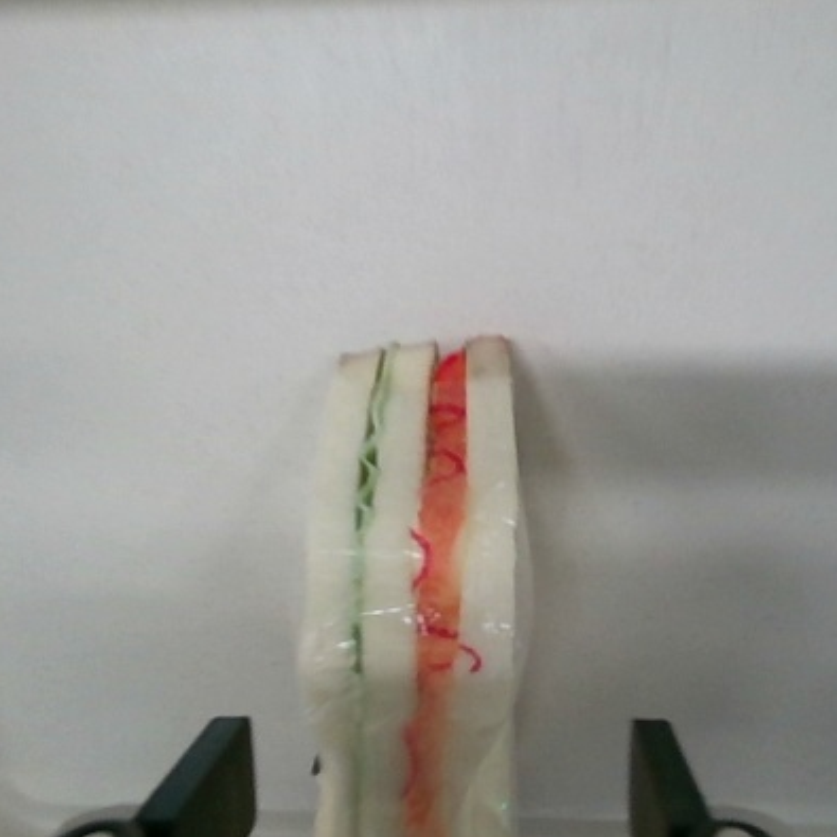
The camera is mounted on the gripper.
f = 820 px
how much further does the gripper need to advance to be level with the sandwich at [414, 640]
Something like 15 millimeters.
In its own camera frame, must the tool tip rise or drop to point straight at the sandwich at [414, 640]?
Should be up.
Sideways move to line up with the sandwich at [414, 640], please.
8 millimeters to the left to line up with the sandwich at [414, 640].
